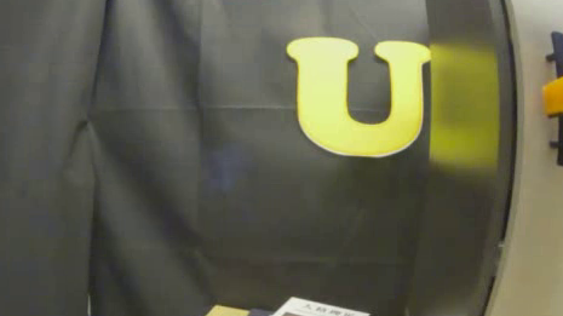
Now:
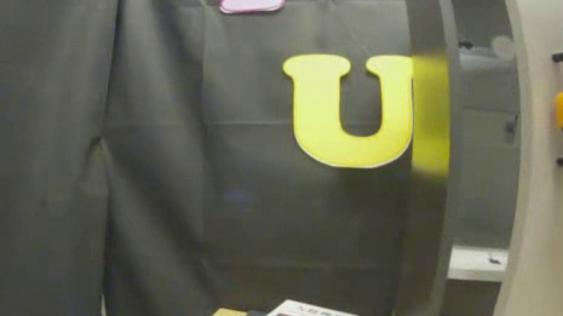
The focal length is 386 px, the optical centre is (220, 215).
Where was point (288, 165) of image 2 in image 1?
[292, 152]
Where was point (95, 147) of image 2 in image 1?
[81, 131]
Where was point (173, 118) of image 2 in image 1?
[167, 101]
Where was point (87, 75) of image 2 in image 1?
[75, 55]
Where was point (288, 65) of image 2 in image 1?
[292, 48]
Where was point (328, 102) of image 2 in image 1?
[335, 87]
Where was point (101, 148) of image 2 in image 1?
[87, 133]
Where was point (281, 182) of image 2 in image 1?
[284, 170]
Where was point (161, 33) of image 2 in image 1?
[156, 12]
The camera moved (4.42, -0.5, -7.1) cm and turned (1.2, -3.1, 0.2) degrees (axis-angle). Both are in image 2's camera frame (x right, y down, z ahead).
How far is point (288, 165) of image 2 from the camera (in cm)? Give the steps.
Same point in image 1: (292, 152)
Lens distortion: too large to triangulate
Depth by eye ≈ 92.7 cm
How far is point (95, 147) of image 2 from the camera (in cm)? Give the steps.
Same point in image 1: (81, 131)
Lens distortion: too large to triangulate
Depth by eye ≈ 101.8 cm
